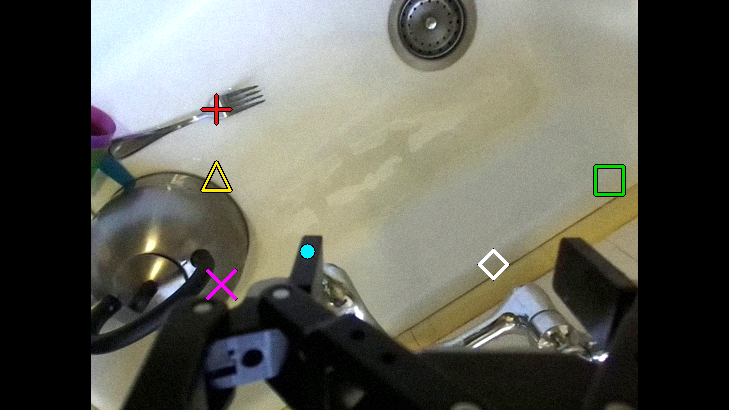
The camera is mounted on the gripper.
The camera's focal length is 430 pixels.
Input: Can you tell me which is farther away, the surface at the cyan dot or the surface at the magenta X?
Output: It would be the surface at the magenta X.
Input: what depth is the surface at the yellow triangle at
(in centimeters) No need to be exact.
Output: Somewhere near 57 centimetres.
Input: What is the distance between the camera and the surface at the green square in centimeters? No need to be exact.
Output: Around 48 centimetres.
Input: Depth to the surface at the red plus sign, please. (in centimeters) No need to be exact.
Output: 53 centimetres.
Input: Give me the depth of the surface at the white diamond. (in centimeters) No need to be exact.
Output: Roughly 50 centimetres.
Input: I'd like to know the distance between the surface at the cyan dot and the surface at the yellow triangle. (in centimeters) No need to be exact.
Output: It's about 47 centimetres.
